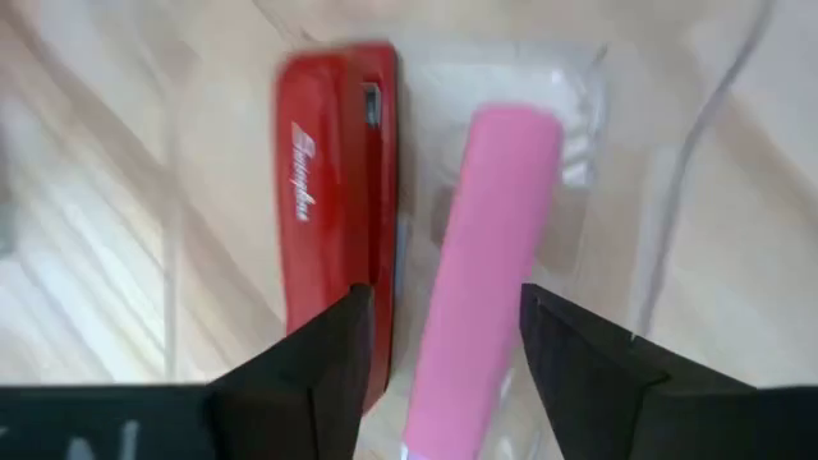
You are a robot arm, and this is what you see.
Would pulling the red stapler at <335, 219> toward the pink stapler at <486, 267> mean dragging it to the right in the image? yes
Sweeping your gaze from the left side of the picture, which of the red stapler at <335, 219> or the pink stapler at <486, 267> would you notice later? the pink stapler
